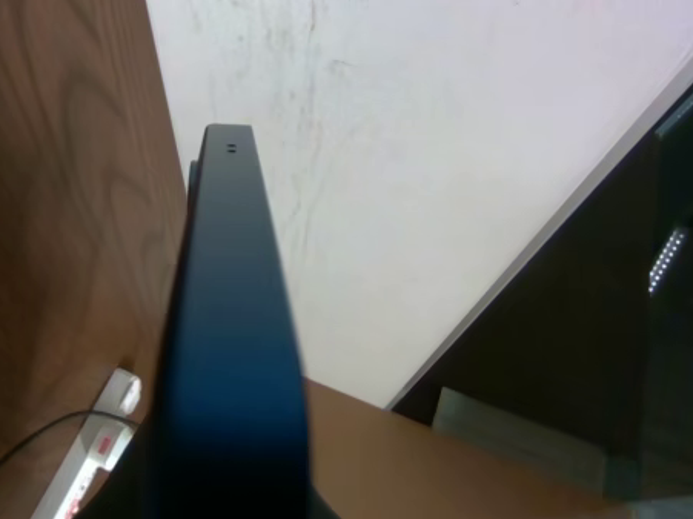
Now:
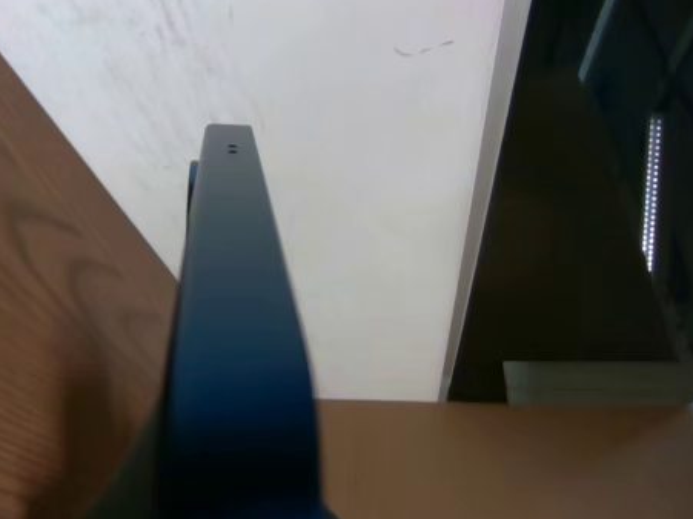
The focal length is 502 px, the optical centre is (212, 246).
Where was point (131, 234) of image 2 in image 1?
[155, 88]
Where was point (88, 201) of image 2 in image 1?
[123, 14]
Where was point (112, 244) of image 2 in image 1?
[131, 86]
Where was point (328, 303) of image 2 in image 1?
[333, 262]
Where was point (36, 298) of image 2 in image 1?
[16, 89]
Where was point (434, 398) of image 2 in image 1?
[383, 405]
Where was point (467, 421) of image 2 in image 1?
[406, 439]
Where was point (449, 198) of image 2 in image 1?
[547, 182]
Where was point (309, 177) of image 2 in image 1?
[400, 89]
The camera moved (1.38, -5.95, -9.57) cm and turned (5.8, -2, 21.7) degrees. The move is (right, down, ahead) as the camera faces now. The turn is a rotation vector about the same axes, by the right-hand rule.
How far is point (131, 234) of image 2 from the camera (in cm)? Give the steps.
In image 1: (155, 88)
Lens distortion: small
With the camera's turn undone = (155, 88) rotated by (-5.8, 2, -21.7) degrees = (130, 170)
Shift in y = 170 - 234 = -64 px
Pixels from centre = 170 - 246 = -76 px
Depth = (focal length · move down - pixels from centre · move ahead) / shift = (502 · (-5.95) - (-76) · (-9.57)) / (-64) = (-2986.9 - 727.32) / (-64) = -3714.22 / (-64) = 58.0 cm
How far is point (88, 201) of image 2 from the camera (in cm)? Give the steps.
In image 1: (123, 14)
Lens distortion: small
With the camera's turn undone = (123, 14) rotated by (-5.8, 2, -21.7) degrees = (77, 117)
Shift in y = 117 - 201 = -84 px
Pixels from centre = 117 - 246 = -129 px
Depth = (focal length · move down - pixels from centre · move ahead) / shift = (502 · (-5.95) - (-129) · (-9.57)) / (-84) = (-2986.9 - 1234.53) / (-84) = -4221.43 / (-84) = 50.3 cm
